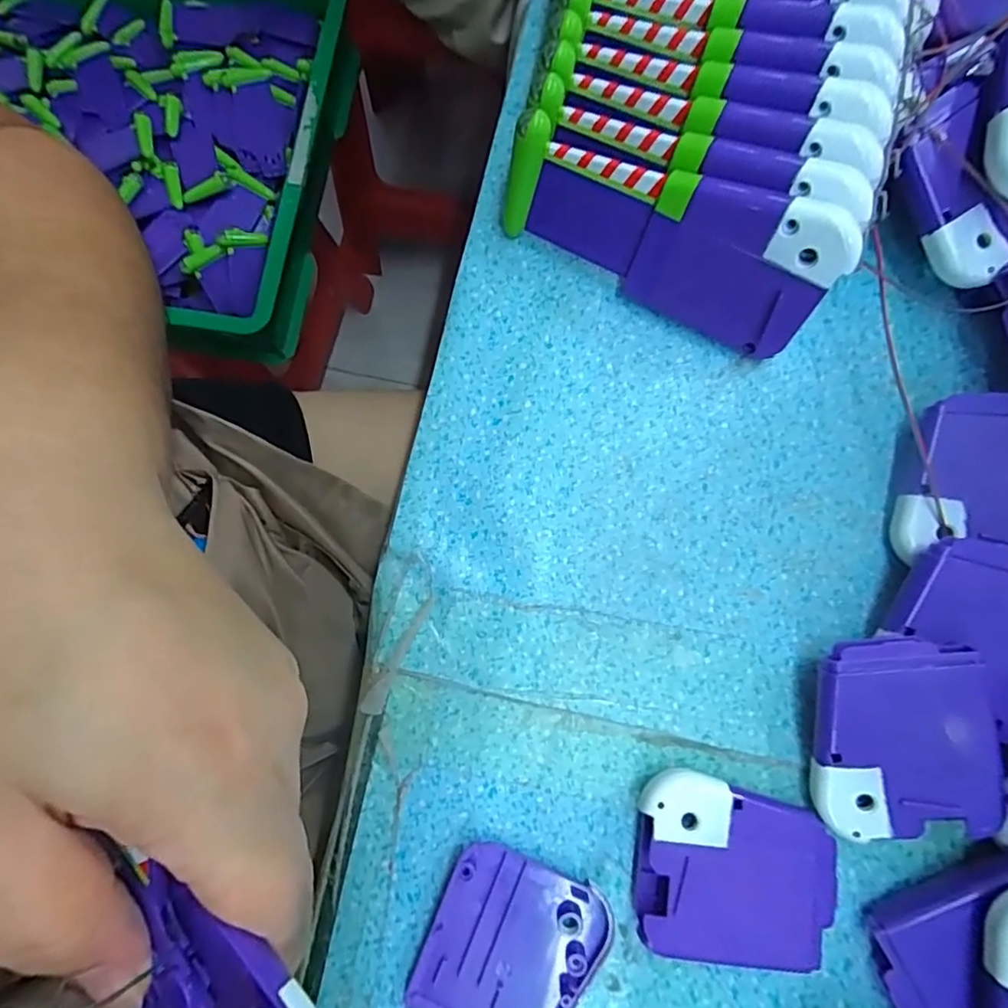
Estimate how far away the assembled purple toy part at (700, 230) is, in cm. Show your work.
Opposite edges: (509, 160), (852, 271)
Real size ~ 12.9 cm
Apparent size = sqrt((852 - 509)**2 + (271 - 160)**2) = 361 px
Focal length ~ 570 px
Depth = focal length * real size / apparent size = 570 * 12.9 / 361 = 20.4 cm
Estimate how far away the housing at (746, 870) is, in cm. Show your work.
Opposite edges: (632, 879), (837, 879)
Real size ~ 6.5 cm
Apparent size = 837 - 632 = 205 px
Depth = focal length * real size / apparent size = 570 * 6.5 / 205 = 18.1 cm
